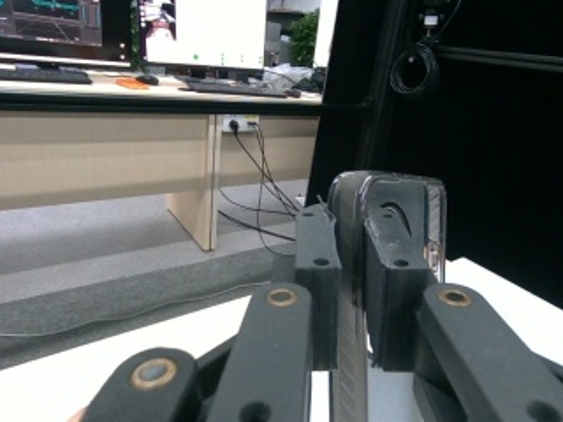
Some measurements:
pixel <509, 210> vs pixel <146, 275> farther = Pixel <146, 275>
farthest of pixel <542, 238> and pixel <115, 159> = Pixel <115, 159>
depth of pixel <322, 36> = 2.58 m
pixel <329, 94> depth value = 1.41 m
Euclidean distance pixel <509, 210> to pixel <329, 94> = 0.74 m
camera-to-pixel <187, 255> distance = 1.87 m
